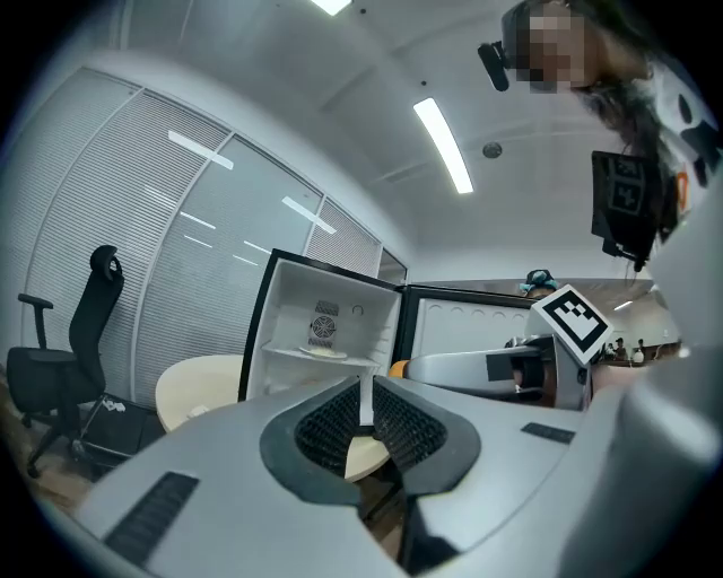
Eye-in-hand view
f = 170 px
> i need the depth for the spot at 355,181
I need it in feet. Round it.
About 7 ft.
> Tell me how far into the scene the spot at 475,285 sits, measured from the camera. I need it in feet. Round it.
About 8 ft.
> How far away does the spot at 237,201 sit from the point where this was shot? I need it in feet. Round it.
About 4 ft.
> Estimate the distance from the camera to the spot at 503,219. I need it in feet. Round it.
About 8 ft.
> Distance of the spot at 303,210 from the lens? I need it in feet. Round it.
About 5 ft.
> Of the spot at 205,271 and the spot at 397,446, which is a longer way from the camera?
The spot at 205,271.
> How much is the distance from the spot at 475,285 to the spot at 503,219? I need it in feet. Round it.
About 4 ft.
